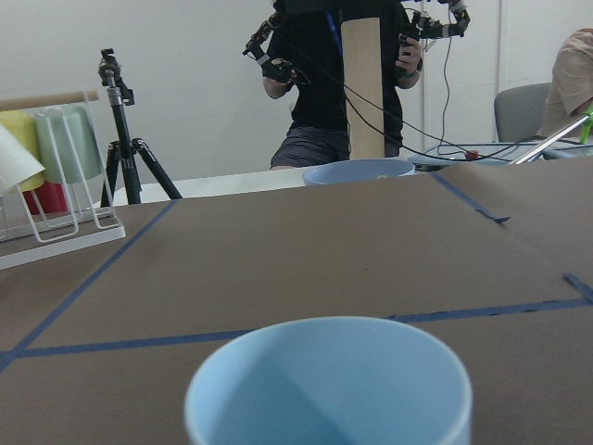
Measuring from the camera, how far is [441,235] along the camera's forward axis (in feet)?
1.39

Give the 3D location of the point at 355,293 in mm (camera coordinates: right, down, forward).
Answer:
(45, 53, 333)

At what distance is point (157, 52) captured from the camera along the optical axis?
2314mm

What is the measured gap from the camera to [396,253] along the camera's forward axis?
15.59 inches

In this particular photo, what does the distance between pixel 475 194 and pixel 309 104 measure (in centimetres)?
112.3

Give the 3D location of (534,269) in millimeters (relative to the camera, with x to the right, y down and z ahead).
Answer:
(186, 35, 338)

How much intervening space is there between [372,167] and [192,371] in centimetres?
64.8

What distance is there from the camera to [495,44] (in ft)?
7.74

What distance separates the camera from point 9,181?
44.1 centimetres

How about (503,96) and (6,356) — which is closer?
(6,356)

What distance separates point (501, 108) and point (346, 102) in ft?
3.01

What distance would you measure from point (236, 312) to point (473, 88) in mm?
2497

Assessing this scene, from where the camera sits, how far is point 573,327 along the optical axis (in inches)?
10.29

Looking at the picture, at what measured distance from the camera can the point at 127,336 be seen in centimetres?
31.1

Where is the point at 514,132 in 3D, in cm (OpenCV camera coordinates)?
(89.5, -38.2, 177.0)

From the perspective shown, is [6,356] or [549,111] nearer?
[6,356]

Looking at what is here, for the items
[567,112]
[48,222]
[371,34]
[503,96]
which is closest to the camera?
[48,222]

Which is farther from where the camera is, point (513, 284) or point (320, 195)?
point (320, 195)

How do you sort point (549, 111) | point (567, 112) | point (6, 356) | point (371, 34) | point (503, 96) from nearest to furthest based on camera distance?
point (6, 356) → point (371, 34) → point (567, 112) → point (549, 111) → point (503, 96)

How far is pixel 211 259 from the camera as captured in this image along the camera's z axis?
0.43 meters

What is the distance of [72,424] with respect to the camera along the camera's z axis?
231 mm

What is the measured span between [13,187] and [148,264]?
0.17 meters

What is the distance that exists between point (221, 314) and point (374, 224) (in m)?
0.22
